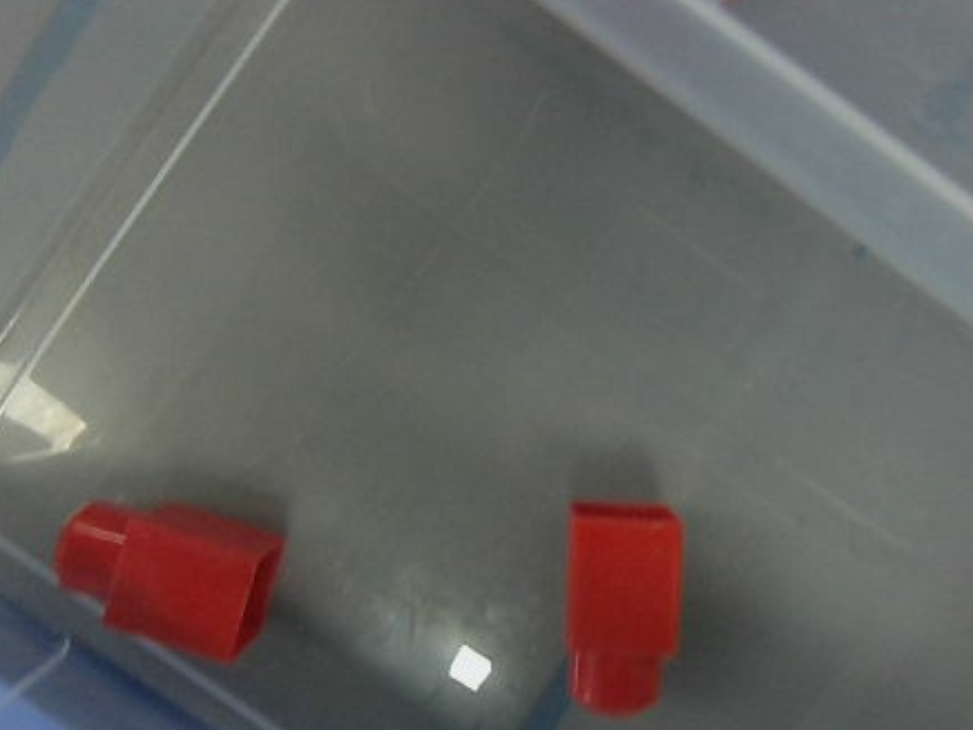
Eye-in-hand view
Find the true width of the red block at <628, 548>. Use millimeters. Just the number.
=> 30
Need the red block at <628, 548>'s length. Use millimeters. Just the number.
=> 59
